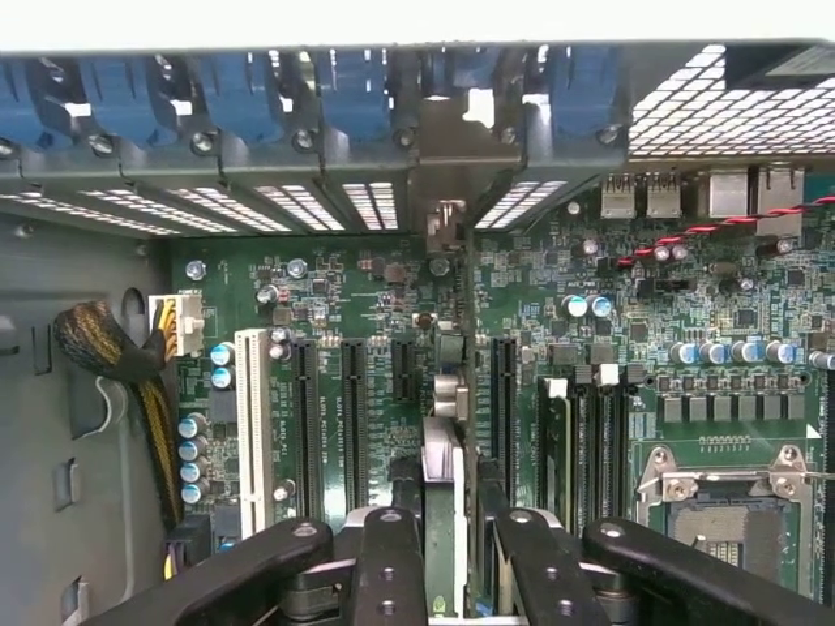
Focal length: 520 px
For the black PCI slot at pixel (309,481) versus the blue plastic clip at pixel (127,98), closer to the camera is the blue plastic clip.
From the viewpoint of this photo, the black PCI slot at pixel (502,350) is 0.206 metres away.
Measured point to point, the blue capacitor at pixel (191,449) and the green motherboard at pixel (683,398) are 0.202 metres apart.
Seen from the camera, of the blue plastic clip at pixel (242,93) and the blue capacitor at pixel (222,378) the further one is the blue capacitor.
